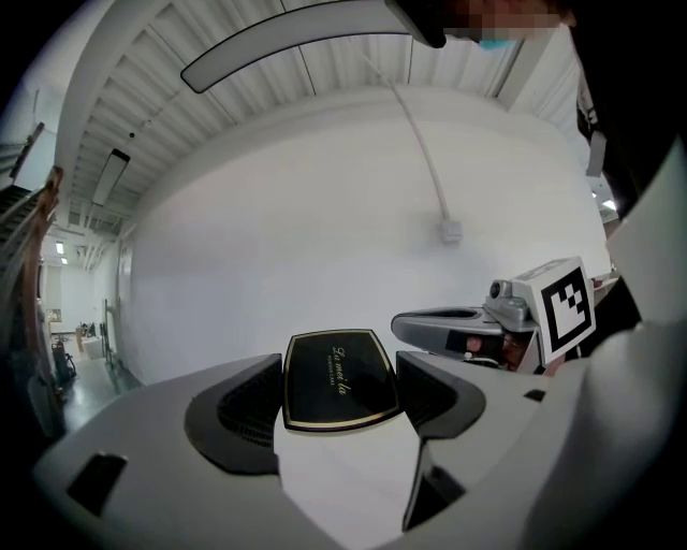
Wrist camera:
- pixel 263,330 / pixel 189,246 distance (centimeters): 83.5
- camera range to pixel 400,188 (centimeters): 65.3
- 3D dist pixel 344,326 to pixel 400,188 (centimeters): 65.6
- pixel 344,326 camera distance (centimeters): 65.3
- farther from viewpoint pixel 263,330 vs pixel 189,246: pixel 189,246
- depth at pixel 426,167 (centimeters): 63.7
